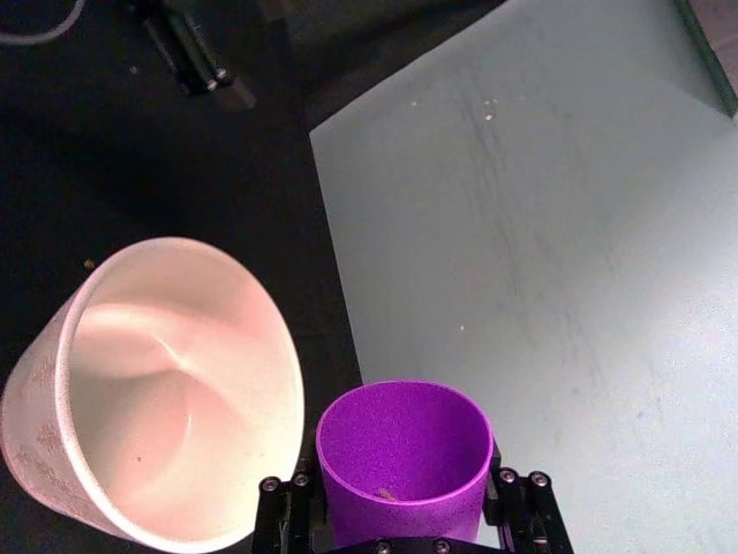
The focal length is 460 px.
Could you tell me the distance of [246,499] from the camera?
0.213m

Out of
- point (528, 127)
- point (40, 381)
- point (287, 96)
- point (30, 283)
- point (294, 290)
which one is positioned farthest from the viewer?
point (528, 127)

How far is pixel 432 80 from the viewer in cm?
79.6

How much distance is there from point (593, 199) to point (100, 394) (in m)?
0.658

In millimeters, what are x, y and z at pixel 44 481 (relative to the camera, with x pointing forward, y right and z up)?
(168, -121, -76)

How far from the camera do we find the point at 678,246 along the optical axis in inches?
23.88

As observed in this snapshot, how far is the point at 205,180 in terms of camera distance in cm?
36.0

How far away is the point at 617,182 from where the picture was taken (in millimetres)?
649

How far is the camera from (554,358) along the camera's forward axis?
660mm

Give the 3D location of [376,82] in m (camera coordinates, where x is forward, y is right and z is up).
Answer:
(0.748, 0.014, 0.323)

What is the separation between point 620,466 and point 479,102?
1.931 feet

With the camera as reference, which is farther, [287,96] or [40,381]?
[287,96]

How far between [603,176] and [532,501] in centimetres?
64.0

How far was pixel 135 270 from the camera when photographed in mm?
201

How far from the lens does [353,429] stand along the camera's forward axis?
15.8cm

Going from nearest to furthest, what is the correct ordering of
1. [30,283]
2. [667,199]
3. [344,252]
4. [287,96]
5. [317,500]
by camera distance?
[317,500] < [30,283] < [287,96] < [667,199] < [344,252]

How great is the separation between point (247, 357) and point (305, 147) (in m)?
0.322

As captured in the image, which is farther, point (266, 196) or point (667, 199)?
point (667, 199)

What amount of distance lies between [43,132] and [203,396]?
176 mm

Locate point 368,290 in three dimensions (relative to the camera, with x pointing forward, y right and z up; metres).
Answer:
(0.808, 0.001, -0.022)

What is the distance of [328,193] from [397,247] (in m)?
0.184

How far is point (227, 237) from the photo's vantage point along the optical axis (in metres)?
0.362
